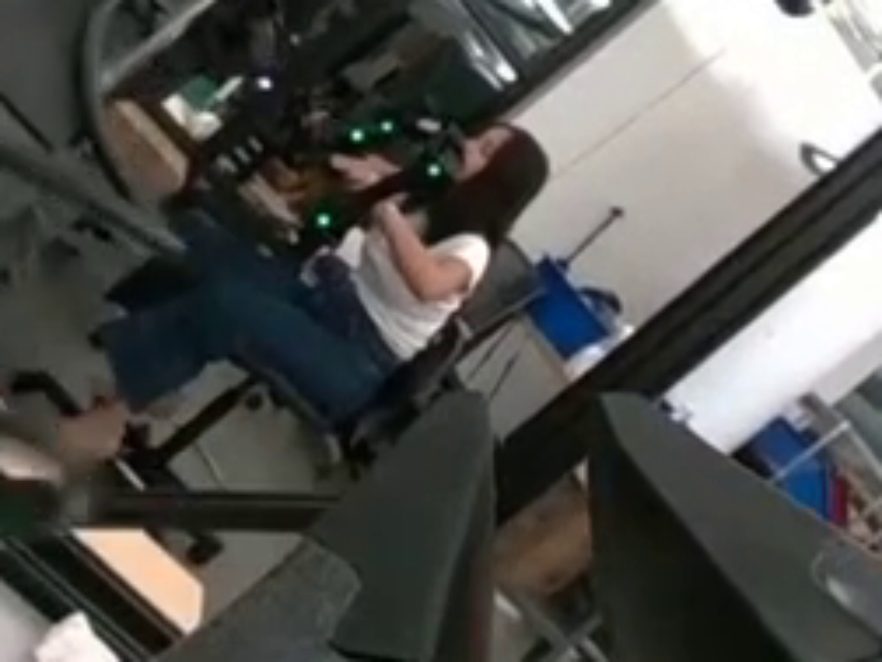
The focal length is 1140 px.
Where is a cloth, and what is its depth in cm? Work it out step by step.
Pixel: (264, 316)
Edge pixels: (136, 311), (373, 328)
Apparent size = √((373 − 136)² + (328 − 311)²) = 238 px
True size ≈ 53.5 cm
Depth = focal length × true size ÷ apparent size = 1140 × 53.5 ÷ 238 = 256.3 cm
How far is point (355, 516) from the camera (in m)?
0.079
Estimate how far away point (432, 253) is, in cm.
244.4
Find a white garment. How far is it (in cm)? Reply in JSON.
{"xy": [404, 316], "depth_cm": 249.5}
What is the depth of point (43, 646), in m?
0.699
